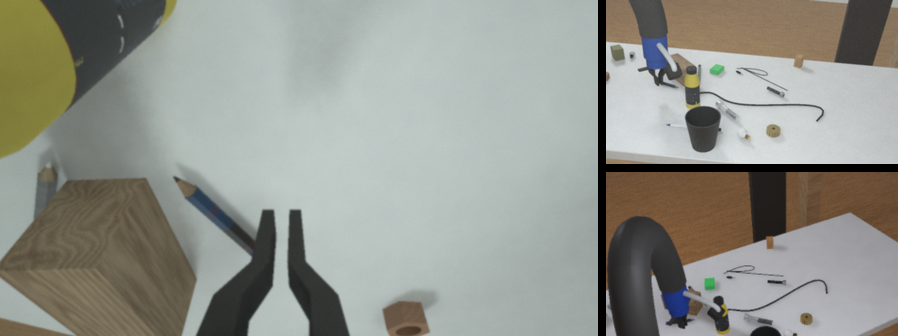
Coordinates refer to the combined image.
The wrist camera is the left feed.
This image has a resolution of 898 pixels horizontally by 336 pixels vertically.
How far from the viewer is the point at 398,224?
22.0cm

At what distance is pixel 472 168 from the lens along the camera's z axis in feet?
0.603

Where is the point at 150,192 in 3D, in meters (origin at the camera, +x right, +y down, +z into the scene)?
(-0.093, 0.016, 0.195)

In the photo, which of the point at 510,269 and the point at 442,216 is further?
the point at 510,269

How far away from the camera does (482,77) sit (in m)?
0.146

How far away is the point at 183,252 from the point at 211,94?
0.474 feet

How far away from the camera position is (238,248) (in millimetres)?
239

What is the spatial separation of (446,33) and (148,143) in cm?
16.0

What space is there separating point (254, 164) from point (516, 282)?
0.265 m

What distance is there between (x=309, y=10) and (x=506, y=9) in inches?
3.24

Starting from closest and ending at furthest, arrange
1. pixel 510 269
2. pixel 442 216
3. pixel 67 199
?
pixel 67 199, pixel 442 216, pixel 510 269

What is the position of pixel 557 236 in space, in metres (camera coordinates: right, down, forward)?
(0.196, 0.052, 0.229)

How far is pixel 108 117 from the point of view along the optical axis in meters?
0.161

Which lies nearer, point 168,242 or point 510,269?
point 168,242

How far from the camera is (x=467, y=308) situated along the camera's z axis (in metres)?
0.307

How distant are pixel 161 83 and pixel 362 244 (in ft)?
0.577

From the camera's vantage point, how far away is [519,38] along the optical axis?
13.4cm

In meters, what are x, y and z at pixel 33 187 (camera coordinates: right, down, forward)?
(-0.167, 0.013, 0.195)

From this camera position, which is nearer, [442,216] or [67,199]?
[67,199]

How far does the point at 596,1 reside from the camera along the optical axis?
0.125 meters

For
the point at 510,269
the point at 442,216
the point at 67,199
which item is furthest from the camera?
the point at 510,269

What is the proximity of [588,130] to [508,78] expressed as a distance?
0.212 ft

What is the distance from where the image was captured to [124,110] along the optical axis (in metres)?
0.158
